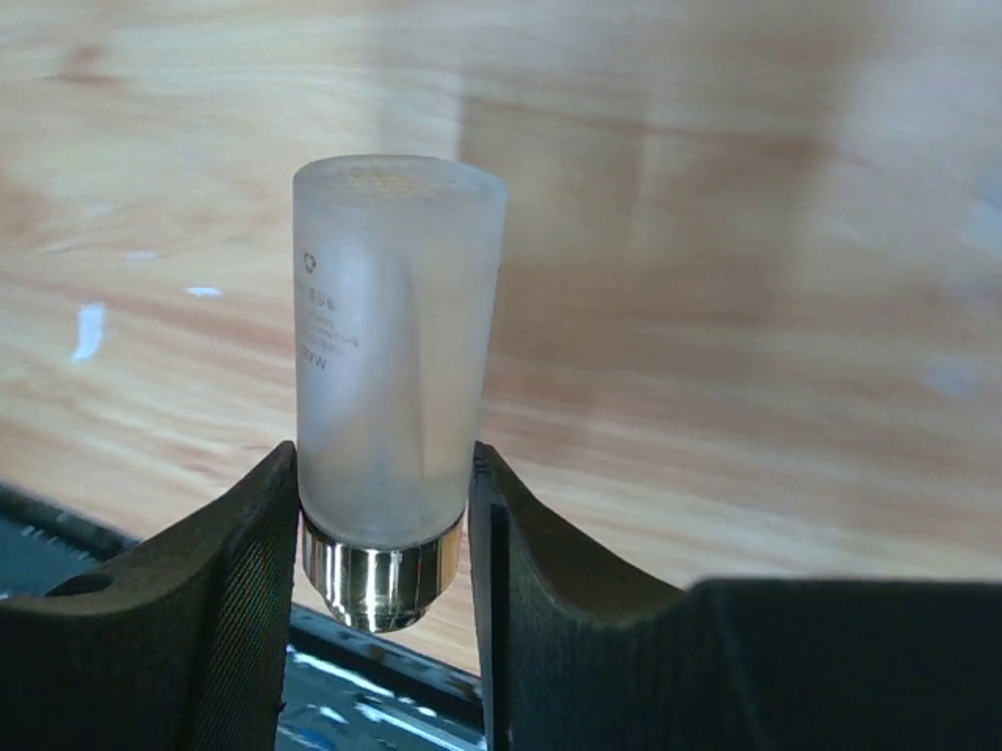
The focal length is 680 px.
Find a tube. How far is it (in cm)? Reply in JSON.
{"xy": [396, 215], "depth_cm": 9.9}
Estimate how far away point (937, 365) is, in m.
0.125
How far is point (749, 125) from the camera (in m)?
0.120
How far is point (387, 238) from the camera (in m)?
0.101
